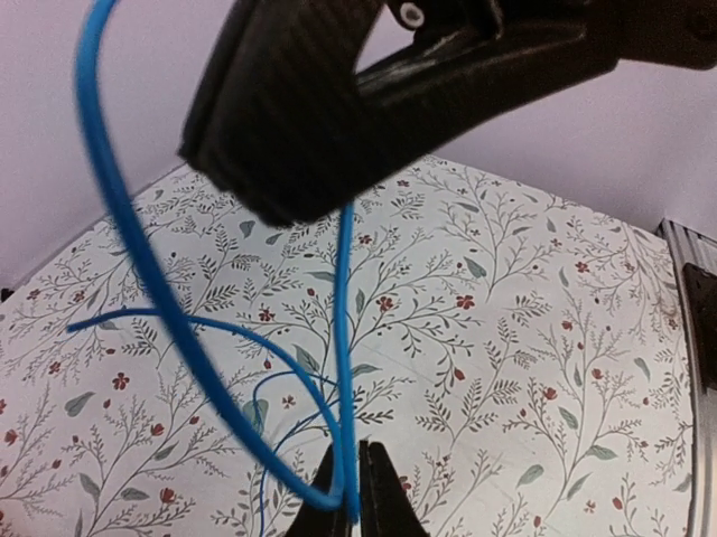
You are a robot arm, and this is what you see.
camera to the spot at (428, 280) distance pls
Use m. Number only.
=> 0.365
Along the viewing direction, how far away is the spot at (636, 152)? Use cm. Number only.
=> 44.1
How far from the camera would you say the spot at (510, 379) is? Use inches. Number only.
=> 11.2
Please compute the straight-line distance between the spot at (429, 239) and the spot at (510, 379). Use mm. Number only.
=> 180
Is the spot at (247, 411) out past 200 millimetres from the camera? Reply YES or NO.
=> YES
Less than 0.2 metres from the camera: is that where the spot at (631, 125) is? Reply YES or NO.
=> NO
